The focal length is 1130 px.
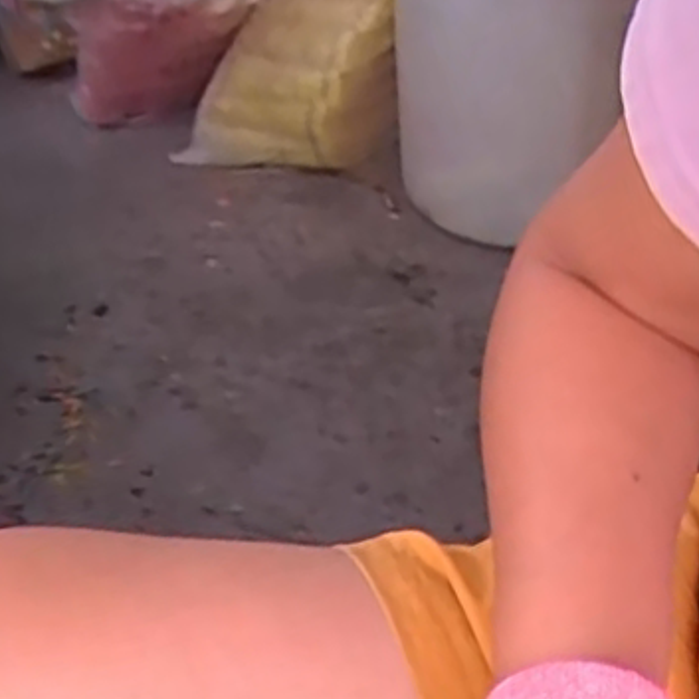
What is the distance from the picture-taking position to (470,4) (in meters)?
1.19

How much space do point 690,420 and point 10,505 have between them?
0.93m

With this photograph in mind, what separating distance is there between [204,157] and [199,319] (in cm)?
27.7

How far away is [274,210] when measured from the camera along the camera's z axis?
1.50m

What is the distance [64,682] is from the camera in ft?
1.24

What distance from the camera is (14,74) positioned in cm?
173.4

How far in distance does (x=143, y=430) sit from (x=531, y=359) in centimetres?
91.1

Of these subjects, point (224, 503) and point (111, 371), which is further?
point (111, 371)

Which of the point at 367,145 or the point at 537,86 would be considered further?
the point at 367,145

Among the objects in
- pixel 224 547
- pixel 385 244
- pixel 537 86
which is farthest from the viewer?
pixel 385 244

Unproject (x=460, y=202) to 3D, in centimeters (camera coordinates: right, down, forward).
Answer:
(12.8, -16.7, 131.9)

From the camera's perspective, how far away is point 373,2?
1.40 meters

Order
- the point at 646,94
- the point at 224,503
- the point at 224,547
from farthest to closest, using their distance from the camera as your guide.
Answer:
the point at 224,503 → the point at 224,547 → the point at 646,94

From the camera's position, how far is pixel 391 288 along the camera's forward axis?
1400 mm

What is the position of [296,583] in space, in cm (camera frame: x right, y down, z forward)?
(-2.0, 8.8, 42.0)

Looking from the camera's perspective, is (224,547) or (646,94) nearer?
(646,94)

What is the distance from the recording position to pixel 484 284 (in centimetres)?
138.3

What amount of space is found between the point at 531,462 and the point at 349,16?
1154 millimetres

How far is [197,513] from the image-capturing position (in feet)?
3.72

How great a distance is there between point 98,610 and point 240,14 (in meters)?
1.26

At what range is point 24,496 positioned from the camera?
1159 mm

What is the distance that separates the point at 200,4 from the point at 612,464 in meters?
1.25

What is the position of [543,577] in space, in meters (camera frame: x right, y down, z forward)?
(0.053, 0.062, 0.304)
